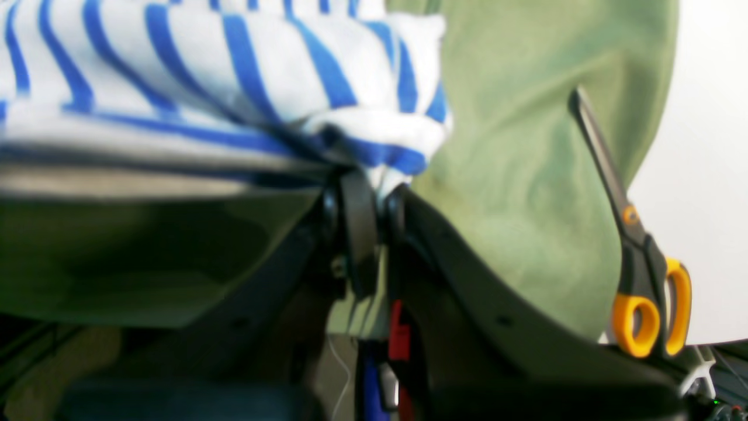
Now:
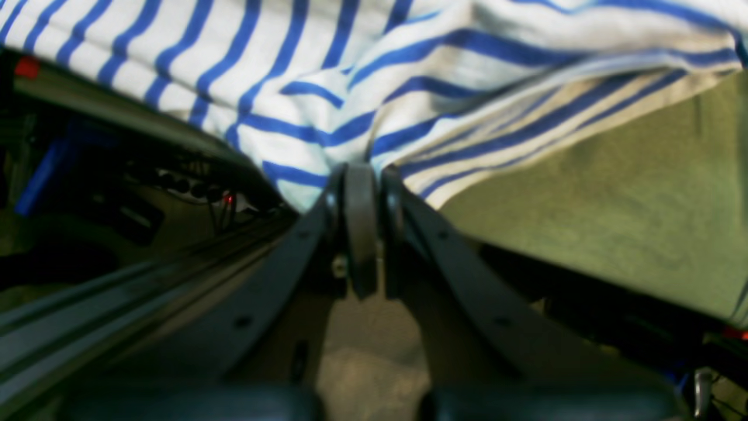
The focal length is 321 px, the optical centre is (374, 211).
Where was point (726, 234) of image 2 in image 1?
hidden
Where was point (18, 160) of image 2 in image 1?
out of view
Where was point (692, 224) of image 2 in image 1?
hidden
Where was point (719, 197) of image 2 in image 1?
hidden
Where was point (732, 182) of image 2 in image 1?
hidden
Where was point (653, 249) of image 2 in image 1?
hidden
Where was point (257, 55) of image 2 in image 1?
out of view
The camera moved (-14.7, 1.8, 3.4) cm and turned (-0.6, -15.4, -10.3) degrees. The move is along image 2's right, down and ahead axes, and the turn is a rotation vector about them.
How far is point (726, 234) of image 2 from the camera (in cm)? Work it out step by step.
Match in image 1: hidden, so can't triangulate
Depth by eye ~ 13.9 cm
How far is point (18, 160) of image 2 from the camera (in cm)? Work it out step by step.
Match in image 1: out of view, so can't triangulate
Depth by eye ~ 82.2 cm
